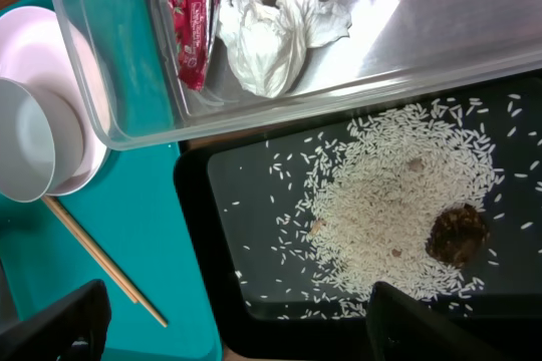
(1) Along the tool's pointing axis, how far past the tip is the wooden chopstick at (x=57, y=210)? [metres]
Solution: 0.250 m.
(2) Do you know how far the fingertips are from the teal tray at (x=124, y=207)? [metres]
Solution: 0.275 m.
(3) Please report the distance between the fingertips and the plate at (x=22, y=54). [metres]
Solution: 0.368 m.
(4) fingertips to the black tray at (x=519, y=296) under 0.16 m?
Solution: No.
(5) If I wanted my jaws lined up with the wooden chopstick at (x=57, y=210), how far would I slide sideways? [metres]
Solution: Left 0.207 m.
